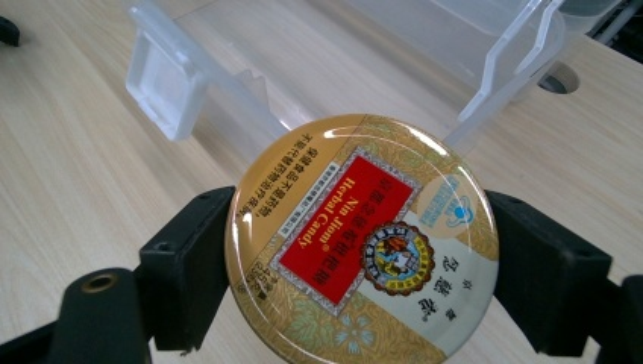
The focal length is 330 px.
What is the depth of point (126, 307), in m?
0.052
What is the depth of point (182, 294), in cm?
6.2
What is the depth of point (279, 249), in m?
0.073
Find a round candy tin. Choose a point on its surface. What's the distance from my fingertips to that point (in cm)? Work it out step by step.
Where the fingertips would meet: pixel (347, 201), depth ≈ 11.2 cm
Round candy tin: pixel (363, 241), depth ≈ 7.3 cm
Forward = object depth − fingertip depth = 7.3 − 11.2 = -3.9 cm
Right of the fingertips ≈ 0.0 cm
Down from the fingertips ≈ 0.7 cm
Straight-line distance = √(forward² + right² + down²) = √((-3.9)² + 0.0² + 0.7²) = 4.0 cm
